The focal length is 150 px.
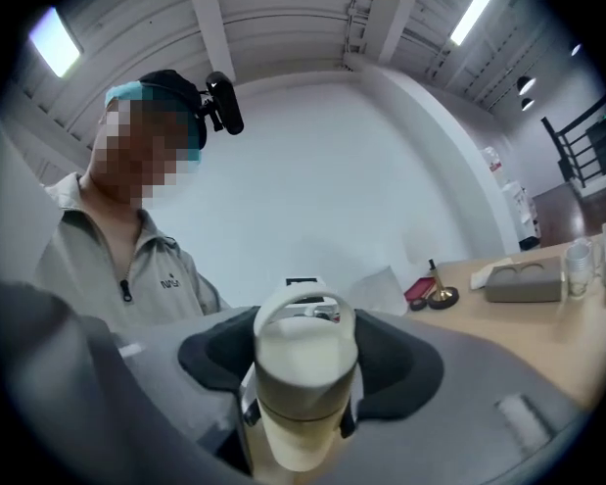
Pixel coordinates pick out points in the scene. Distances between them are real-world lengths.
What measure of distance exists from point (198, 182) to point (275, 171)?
46.3cm

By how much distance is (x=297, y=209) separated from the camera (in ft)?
2.38

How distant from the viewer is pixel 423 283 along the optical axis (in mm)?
629

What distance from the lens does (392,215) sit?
29.72 inches

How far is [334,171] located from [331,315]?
2.598 feet

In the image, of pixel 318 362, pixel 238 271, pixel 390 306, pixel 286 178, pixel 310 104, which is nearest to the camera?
pixel 318 362

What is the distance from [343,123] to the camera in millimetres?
859

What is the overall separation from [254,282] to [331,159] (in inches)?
31.32

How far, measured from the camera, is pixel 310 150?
79.5 cm

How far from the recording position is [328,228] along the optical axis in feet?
2.35

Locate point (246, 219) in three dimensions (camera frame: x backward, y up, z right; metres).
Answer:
(-0.701, 0.111, -0.281)

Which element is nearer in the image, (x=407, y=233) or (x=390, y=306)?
(x=407, y=233)

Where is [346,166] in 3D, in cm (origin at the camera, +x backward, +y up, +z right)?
(-79.0, 45.0, 25.4)

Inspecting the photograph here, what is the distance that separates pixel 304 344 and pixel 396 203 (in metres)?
0.94

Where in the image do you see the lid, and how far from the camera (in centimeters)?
(304, 359), 7.0 centimeters

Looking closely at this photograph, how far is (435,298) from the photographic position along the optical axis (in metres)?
0.44

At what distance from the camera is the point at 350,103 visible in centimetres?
92.0

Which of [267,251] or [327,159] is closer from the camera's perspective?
[267,251]
